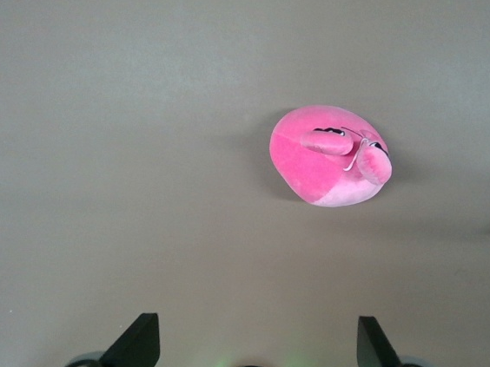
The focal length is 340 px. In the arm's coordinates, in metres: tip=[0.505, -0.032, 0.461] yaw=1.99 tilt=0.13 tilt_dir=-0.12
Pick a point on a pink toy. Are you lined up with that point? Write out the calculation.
Pink toy: pixel (327, 152)
Spot straight below the gripper: (291, 195)
Gap right in the image ≈ 0.051 m
Gap up in the image ≈ 0.080 m
Image right, in the arm's axes = (cos(yaw), sin(yaw)) = (cos(1.99), sin(1.99)) = (-0.407, 0.913)
Image up, in the arm's axes = (-sin(yaw), cos(yaw)) = (-0.913, -0.407)
Move = gap right × image right + gap up × image up = 0.051 × (-0.407, 0.913) + 0.080 × (-0.913, -0.407) = (-0.094, 0.014) m
Goal = tip + move = (0.505, -0.032) + (-0.094, 0.014) = (0.411, -0.018) m
Distance to move = √((-0.094)² + 0.014²) = 0.095 m
Lined up (within 0.02 m)? 0.095 ≥ 0.02, so no
